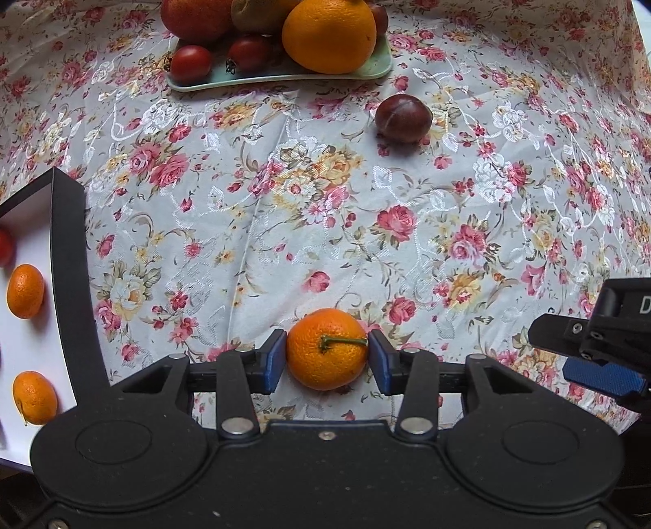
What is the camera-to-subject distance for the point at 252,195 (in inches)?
7.20

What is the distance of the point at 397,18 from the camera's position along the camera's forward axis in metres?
0.23

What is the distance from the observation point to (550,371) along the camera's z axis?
176mm

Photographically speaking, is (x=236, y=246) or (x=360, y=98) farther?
(x=360, y=98)

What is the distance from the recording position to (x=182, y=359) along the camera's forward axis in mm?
92

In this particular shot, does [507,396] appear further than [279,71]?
No

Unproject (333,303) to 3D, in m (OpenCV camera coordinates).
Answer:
(0.003, 0.022, 0.176)

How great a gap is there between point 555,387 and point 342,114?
264 millimetres

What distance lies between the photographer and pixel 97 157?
18.4 cm

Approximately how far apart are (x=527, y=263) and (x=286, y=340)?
0.577 ft

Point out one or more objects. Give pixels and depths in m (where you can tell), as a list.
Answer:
- floral cloth [284,212]: 0.184 m
- white box [61,309]
- mandarin [326,348]: 0.134 m

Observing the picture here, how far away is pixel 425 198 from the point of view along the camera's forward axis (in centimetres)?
19.0

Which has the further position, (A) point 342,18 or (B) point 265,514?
(A) point 342,18

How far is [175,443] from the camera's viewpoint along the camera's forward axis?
0.05 m

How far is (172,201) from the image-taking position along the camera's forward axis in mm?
181

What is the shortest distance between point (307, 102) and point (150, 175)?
125 millimetres

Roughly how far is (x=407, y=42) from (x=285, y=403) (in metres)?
0.31

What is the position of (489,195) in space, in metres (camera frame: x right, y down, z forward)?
(0.116, -0.050, 0.194)
